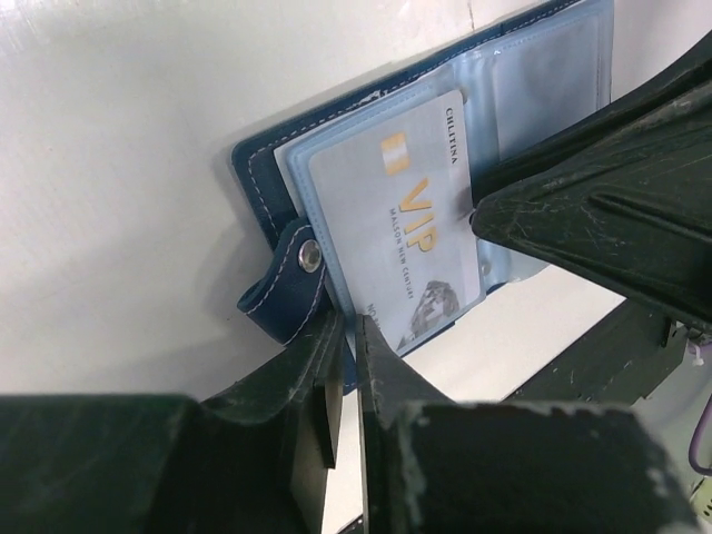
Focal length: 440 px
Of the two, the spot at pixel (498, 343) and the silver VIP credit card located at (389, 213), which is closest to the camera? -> Pretty sure it's the silver VIP credit card located at (389, 213).
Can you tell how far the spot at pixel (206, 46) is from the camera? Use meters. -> It's about 0.103 meters away.
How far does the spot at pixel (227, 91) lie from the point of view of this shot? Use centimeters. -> I'd estimate 10.9 centimeters.
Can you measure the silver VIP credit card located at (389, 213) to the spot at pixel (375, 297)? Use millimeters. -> Straight line: 29 millimeters.
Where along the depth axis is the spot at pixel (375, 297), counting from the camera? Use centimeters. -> Roughly 14.7 centimeters from the viewpoint.
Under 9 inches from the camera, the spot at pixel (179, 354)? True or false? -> True
